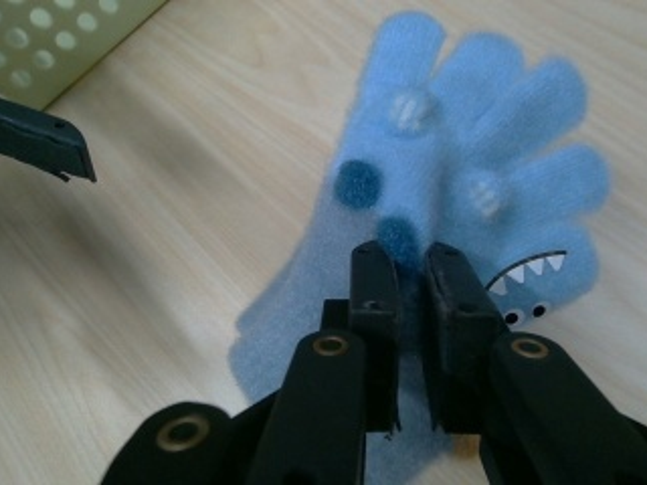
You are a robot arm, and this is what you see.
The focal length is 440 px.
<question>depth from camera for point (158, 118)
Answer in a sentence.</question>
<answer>It's 24.7 centimeters away.</answer>
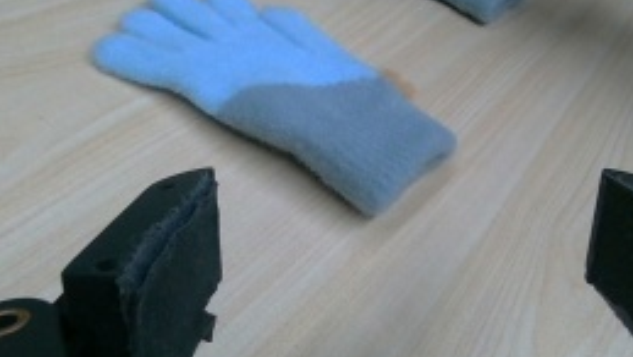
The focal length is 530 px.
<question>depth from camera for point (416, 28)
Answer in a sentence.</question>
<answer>It's 26.9 centimeters away.</answer>
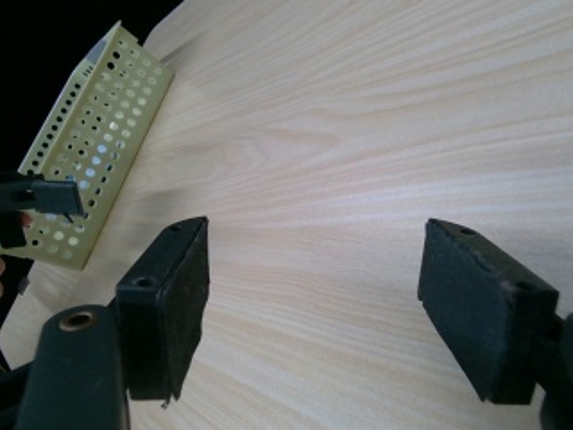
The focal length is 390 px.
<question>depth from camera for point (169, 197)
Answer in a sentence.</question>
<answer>It's 34.0 centimeters away.</answer>
